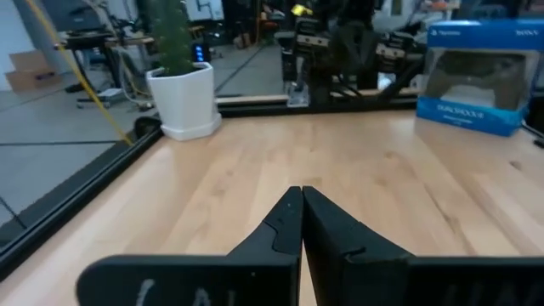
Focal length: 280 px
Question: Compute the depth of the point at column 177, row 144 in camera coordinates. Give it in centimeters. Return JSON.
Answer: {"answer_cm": 57.6}

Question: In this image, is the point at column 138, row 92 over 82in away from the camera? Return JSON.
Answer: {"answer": true}

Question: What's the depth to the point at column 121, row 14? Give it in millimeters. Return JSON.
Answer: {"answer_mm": 4357}

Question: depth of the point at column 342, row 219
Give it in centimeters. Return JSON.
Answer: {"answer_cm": 7.6}

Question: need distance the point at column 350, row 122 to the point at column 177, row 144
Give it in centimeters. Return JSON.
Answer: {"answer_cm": 37.2}

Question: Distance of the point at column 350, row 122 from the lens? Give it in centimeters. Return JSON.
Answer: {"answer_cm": 59.6}

